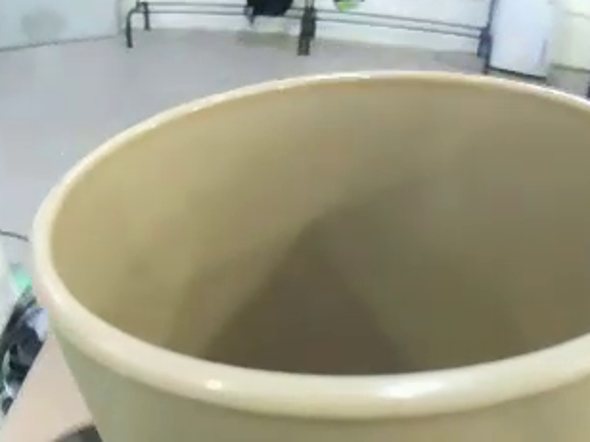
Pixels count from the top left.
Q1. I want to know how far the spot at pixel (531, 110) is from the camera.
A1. 0.1 meters

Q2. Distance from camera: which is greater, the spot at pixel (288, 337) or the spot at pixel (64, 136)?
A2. the spot at pixel (64, 136)

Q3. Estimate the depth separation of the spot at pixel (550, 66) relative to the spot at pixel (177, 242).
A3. 3.6 meters

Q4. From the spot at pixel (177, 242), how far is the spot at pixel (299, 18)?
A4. 3.9 meters

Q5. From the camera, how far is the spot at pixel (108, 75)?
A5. 3.4 meters

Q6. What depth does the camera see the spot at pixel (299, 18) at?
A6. 3.8 meters

